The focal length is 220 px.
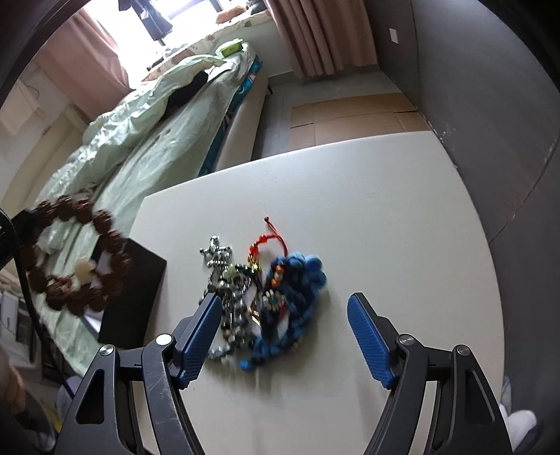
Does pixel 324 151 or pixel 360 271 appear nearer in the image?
pixel 360 271

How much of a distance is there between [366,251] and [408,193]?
0.214 feet

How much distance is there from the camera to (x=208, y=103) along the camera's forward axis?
1.791ft

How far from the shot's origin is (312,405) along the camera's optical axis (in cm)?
11.5

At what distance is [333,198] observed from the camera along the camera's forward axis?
0.185m

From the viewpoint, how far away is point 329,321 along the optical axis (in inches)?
5.53

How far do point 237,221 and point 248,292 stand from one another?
0.250 ft

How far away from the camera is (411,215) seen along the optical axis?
150 mm

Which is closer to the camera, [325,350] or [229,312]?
[325,350]

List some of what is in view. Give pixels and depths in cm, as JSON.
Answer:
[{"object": "worktop", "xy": [367, 216], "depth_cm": 16.5}, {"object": "open black box", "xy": [135, 297], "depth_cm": 18.3}]

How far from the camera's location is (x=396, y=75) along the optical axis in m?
0.859

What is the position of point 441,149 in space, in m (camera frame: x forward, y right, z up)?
(0.161, 0.162, 0.093)

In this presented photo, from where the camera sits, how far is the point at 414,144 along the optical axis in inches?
6.94

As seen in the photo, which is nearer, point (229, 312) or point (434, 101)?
point (229, 312)

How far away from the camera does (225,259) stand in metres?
0.192

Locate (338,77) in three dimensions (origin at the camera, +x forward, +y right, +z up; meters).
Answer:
(1.166, 0.398, 1.153)

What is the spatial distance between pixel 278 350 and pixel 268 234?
0.326 ft

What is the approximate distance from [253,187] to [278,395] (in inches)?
7.80
